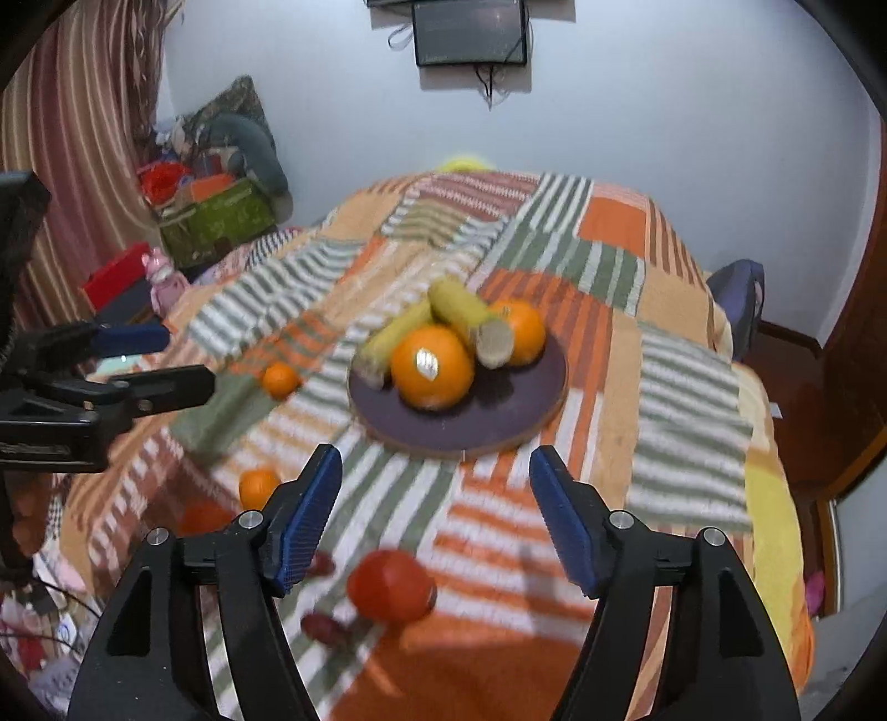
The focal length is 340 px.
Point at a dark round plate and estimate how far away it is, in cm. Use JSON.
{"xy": [515, 410], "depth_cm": 26.7}
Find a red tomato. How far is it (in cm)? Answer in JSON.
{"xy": [391, 587], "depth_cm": 14.4}
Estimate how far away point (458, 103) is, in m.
1.00
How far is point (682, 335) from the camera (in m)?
0.37
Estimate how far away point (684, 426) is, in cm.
23.0
